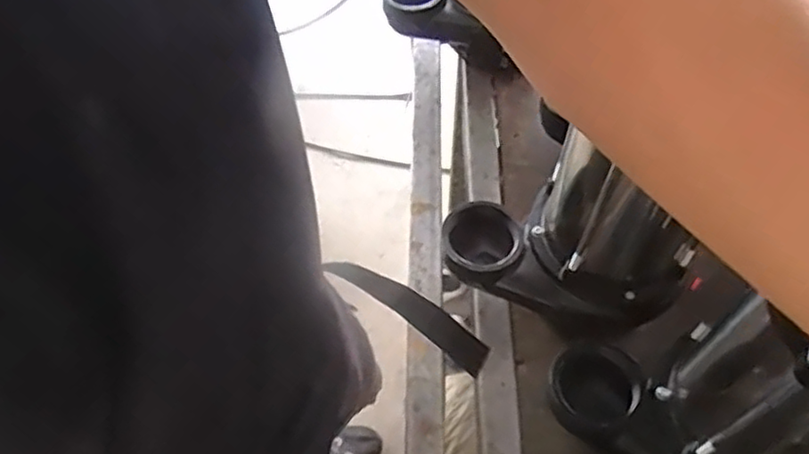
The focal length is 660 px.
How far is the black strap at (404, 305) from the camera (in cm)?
55.7
